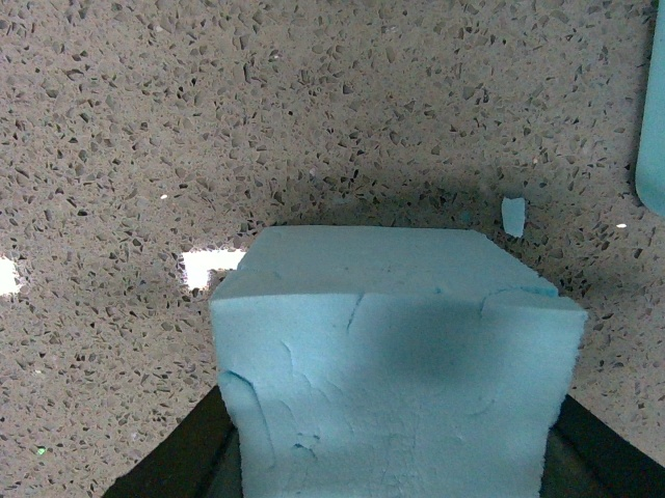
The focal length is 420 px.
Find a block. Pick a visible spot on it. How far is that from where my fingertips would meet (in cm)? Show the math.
Where the fingertips would meet: pixel (365, 346), depth ≈ 10.0 cm
Block: pixel (396, 362), depth ≈ 6.7 cm
Ahead = object depth - fingertip depth = 6.7 - 10.0 = -3.3 cm
Right of the fingertips ≈ 0.2 cm
Down from the fingertips ≈ -0.5 cm
Distance = √(ahead² + right² + down²) = √((-3.3)² + 0.2² + (-0.5)²) = 3.3 cm
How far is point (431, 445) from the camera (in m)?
0.070
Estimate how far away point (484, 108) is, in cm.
11.0
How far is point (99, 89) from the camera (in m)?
0.110
